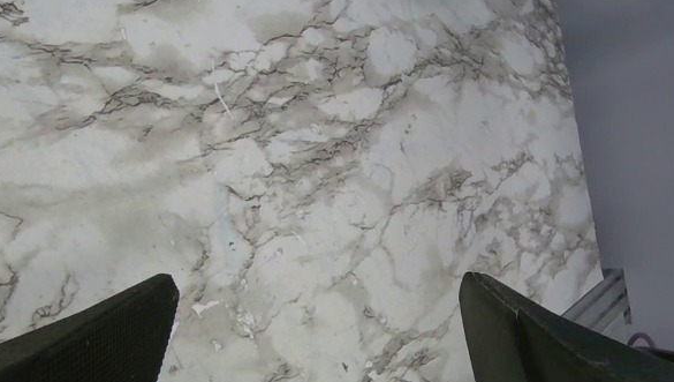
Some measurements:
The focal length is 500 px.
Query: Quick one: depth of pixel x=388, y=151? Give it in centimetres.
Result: 43.8 centimetres
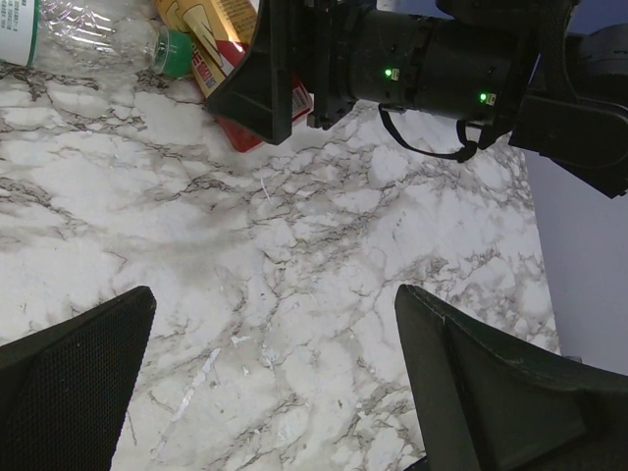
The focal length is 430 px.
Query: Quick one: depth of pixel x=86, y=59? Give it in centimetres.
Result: 29.8 centimetres
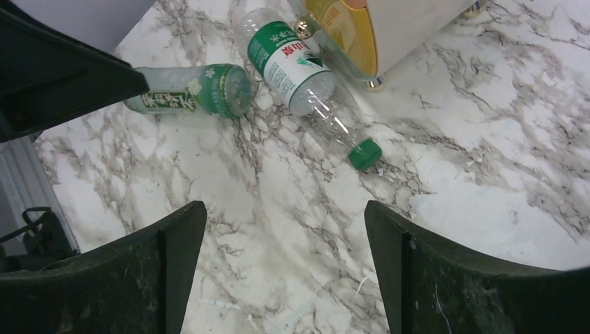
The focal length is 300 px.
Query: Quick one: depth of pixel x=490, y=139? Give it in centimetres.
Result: 29.5 centimetres
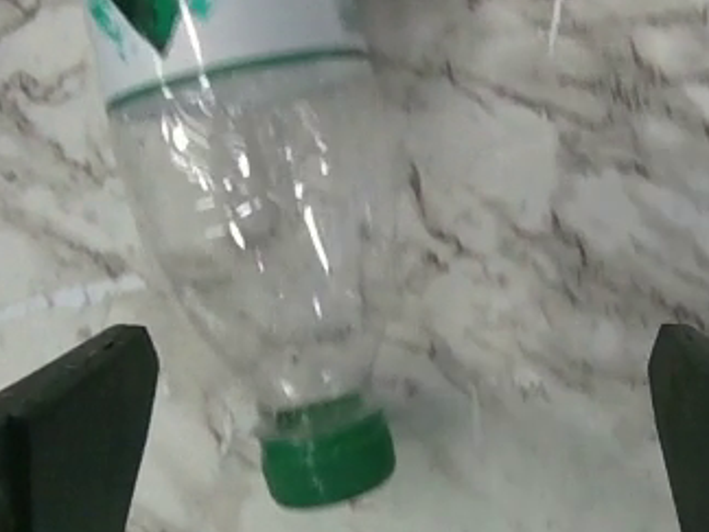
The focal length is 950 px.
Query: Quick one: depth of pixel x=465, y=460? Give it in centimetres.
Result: 25.3 centimetres
